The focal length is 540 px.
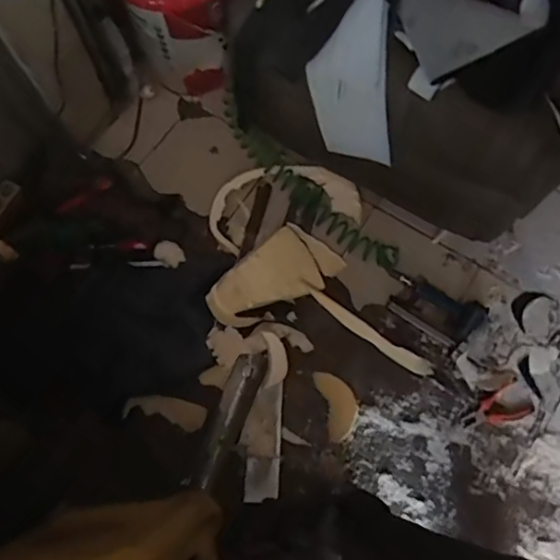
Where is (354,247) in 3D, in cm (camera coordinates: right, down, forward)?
(18.1, -7.8, 129.7)

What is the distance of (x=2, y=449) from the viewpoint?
3.617 feet

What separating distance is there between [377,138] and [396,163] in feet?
0.23

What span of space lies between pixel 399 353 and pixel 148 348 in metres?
0.58

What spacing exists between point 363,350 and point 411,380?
12.7 centimetres

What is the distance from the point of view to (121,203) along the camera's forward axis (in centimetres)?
134.0

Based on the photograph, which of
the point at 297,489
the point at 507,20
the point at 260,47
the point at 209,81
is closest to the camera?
the point at 507,20

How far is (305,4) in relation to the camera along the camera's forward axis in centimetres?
100.4

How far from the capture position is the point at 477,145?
99.4 cm

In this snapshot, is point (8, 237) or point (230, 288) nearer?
point (230, 288)

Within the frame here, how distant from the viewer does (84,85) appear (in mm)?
1275

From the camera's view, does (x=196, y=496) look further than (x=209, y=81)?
No

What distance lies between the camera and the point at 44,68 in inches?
45.94

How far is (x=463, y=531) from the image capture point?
1110mm

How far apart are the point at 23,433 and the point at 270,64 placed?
92.4 centimetres

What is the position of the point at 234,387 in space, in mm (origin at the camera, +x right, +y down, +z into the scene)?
(-101, 239, 1198)

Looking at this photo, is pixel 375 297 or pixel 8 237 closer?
pixel 375 297

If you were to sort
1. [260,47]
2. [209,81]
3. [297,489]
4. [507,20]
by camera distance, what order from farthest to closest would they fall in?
[209,81] > [297,489] > [260,47] > [507,20]

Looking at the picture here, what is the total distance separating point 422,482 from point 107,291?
2.675ft

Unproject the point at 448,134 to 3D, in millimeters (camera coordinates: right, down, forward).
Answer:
(313, -270, 990)

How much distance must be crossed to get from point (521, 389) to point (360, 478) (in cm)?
41.4

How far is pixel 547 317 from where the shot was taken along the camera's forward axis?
1.27 metres

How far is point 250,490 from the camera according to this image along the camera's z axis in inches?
44.84
